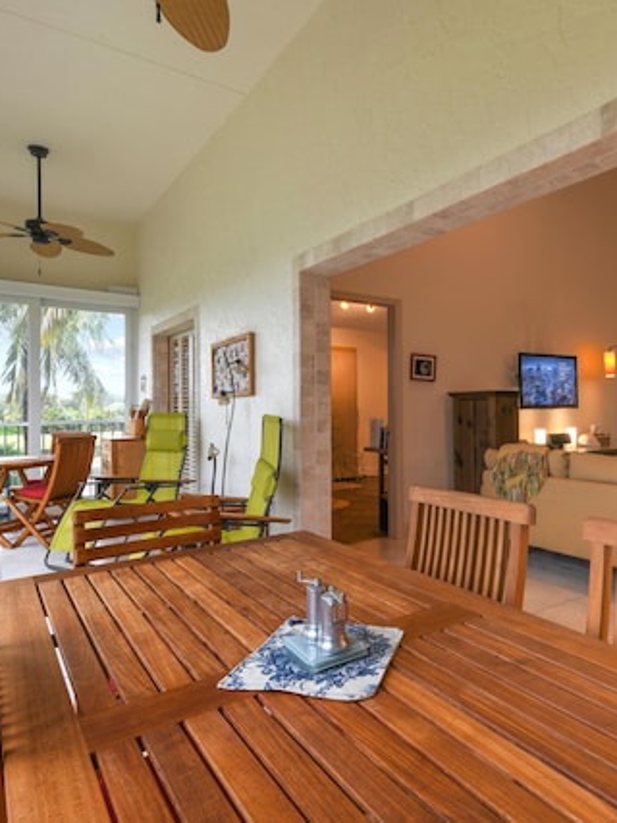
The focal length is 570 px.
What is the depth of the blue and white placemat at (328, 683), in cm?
98.4
